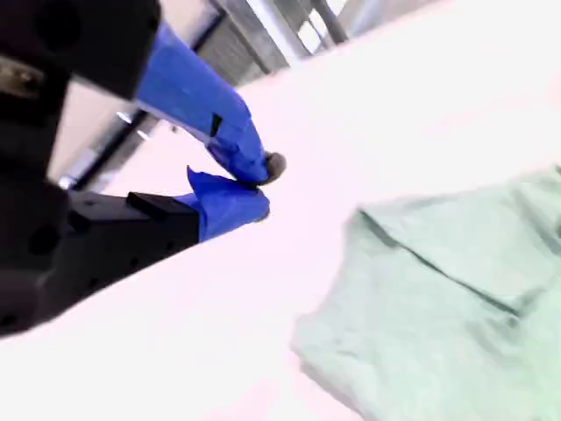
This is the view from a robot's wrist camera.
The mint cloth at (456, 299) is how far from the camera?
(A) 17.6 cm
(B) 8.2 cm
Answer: (A) 17.6 cm
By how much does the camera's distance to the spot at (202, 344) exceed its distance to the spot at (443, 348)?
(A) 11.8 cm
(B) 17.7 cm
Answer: (A) 11.8 cm
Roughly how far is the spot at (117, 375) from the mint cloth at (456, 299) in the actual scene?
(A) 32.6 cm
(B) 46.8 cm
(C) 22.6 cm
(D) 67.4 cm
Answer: (A) 32.6 cm
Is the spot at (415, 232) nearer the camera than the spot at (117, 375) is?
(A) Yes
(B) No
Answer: (A) Yes
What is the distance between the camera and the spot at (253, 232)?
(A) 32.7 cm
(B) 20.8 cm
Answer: (A) 32.7 cm
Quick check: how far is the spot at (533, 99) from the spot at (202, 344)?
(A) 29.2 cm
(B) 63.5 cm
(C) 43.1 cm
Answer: (A) 29.2 cm
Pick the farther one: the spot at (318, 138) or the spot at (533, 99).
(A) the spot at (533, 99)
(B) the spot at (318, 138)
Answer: (B) the spot at (318, 138)
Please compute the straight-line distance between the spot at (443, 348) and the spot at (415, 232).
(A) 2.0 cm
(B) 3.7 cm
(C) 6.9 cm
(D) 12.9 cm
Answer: (C) 6.9 cm
